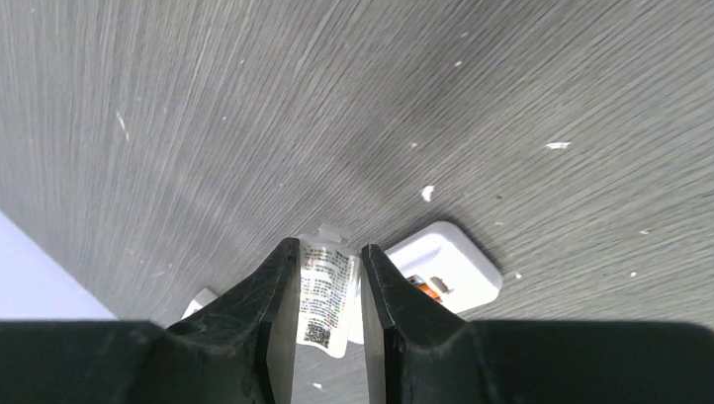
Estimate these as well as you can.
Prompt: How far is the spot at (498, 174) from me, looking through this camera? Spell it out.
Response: nineteen centimetres

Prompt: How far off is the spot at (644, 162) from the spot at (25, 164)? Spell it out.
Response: fifty-six centimetres

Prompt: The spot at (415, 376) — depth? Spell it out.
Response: five centimetres

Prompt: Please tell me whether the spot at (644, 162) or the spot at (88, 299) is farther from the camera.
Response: the spot at (88, 299)

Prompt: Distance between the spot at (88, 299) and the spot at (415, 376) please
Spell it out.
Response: seventy-five centimetres

